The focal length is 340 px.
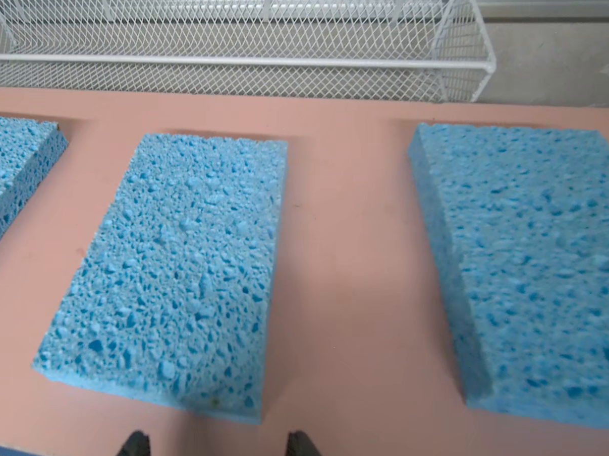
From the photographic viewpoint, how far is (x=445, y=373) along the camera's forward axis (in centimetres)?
12.6

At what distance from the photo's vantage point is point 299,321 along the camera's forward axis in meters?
0.130

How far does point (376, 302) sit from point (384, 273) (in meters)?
0.014

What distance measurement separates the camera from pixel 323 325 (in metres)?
0.130

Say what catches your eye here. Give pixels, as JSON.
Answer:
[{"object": "wire-mesh basket", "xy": [210, 34]}]

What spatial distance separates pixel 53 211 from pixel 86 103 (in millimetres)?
91

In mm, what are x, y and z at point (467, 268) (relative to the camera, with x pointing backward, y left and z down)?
(-135, -54, 14)

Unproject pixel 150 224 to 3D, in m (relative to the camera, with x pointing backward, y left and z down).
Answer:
(-0.130, 0.064, -0.001)

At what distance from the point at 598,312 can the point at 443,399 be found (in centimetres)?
5.3

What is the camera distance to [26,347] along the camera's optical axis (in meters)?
0.105

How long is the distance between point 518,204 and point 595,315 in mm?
45

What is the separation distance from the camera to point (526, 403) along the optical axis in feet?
0.367

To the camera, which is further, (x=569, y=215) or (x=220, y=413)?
(x=569, y=215)

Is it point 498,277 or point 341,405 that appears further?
point 498,277

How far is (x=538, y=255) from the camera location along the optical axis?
0.142 meters

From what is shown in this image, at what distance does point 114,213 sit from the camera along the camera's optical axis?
13.1cm

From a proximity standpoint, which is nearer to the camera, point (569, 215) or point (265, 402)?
point (265, 402)

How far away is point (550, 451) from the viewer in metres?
0.116
